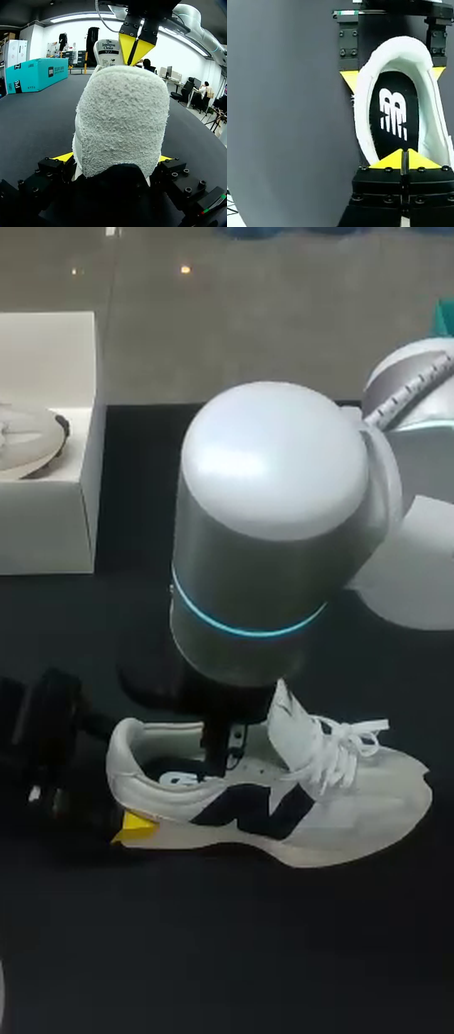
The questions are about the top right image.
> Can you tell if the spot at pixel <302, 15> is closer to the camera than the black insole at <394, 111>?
no
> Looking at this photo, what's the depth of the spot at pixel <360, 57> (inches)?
Somewhere near 8.9 inches.
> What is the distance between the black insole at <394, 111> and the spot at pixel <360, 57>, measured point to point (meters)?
Close to 0.094 meters.
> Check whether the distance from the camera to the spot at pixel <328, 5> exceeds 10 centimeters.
yes
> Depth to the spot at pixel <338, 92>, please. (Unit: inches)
9.2 inches, roughly.
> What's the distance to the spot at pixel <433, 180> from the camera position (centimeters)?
Its depth is about 7.2 centimeters.
